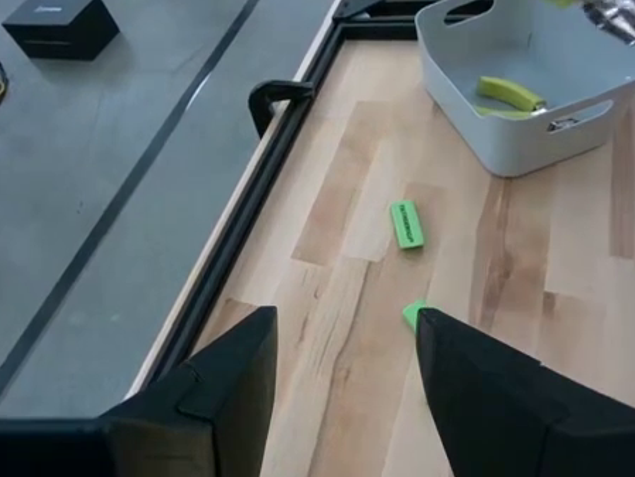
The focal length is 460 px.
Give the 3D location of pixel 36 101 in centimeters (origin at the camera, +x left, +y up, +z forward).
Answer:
(145.6, 70.9, 232.0)

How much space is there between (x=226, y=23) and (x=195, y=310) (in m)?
2.31

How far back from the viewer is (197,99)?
2.06m

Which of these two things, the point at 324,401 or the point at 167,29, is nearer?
the point at 324,401

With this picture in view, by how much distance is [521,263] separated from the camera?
38.7cm

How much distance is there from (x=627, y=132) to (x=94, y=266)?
164.4 cm

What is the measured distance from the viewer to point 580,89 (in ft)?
1.54

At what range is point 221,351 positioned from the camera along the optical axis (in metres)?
0.08

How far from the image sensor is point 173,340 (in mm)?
394

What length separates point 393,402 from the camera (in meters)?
0.34

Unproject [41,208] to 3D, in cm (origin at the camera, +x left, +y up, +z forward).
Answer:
(114.8, 12.3, 186.4)

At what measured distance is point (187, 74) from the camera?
2185mm

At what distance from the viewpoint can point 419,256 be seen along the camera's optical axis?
41.0 centimetres

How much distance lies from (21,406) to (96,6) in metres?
2.03

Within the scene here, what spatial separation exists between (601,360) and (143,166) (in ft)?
6.08

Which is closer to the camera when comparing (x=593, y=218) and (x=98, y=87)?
(x=593, y=218)

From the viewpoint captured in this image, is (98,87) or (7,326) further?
(98,87)

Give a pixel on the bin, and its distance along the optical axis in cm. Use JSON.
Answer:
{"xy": [528, 71], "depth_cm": 51.3}
